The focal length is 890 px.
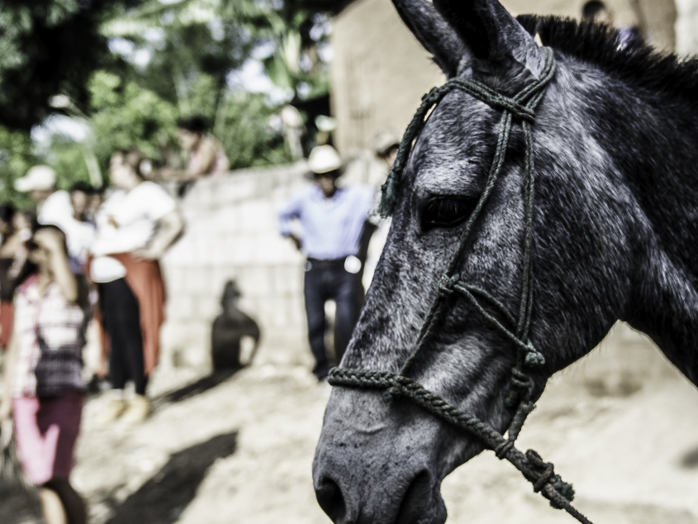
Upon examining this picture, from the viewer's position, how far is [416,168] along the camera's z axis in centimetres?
161

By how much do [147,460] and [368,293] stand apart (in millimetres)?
6236

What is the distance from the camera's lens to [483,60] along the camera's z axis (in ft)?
5.29

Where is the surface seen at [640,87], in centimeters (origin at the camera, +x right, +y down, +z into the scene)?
(59, -35, 174)

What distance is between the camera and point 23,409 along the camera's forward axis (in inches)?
212

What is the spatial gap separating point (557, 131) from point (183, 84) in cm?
2380

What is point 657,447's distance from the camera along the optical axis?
5.14m

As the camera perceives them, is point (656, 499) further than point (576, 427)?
No

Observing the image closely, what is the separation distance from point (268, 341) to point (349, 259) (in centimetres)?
215

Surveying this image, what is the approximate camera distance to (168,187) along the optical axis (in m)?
10.9

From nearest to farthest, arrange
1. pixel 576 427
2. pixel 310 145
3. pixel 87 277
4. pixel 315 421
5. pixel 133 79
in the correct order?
pixel 576 427
pixel 315 421
pixel 87 277
pixel 310 145
pixel 133 79

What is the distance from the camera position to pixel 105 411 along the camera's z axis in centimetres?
878

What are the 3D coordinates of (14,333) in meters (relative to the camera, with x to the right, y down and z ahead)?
(-1.96, 0.43, 5.51)

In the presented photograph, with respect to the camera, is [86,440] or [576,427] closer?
[576,427]

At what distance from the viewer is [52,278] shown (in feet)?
18.1

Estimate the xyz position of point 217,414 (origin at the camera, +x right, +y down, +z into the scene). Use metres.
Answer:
(-1.16, 1.37, 8.15)

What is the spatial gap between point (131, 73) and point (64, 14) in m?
2.39

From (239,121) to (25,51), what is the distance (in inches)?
250

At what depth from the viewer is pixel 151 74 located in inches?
959

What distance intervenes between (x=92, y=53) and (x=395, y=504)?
2287cm

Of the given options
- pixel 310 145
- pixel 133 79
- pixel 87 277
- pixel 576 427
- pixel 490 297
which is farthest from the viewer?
pixel 133 79

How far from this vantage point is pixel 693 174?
1.63 meters

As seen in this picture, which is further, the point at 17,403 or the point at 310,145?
the point at 310,145
